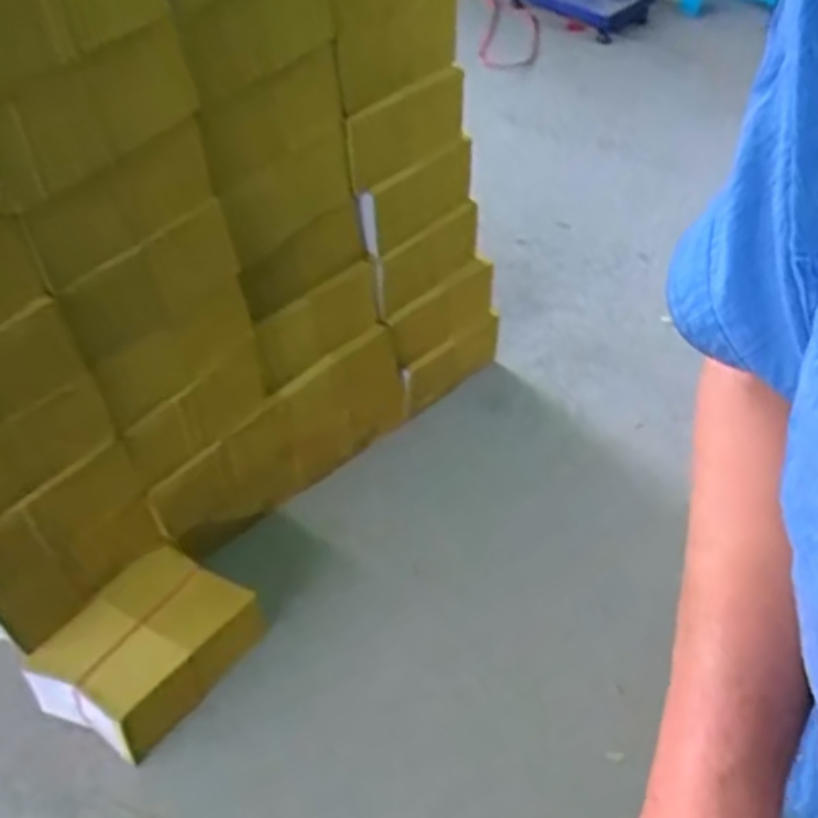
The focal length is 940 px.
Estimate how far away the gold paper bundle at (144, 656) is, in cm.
124.7
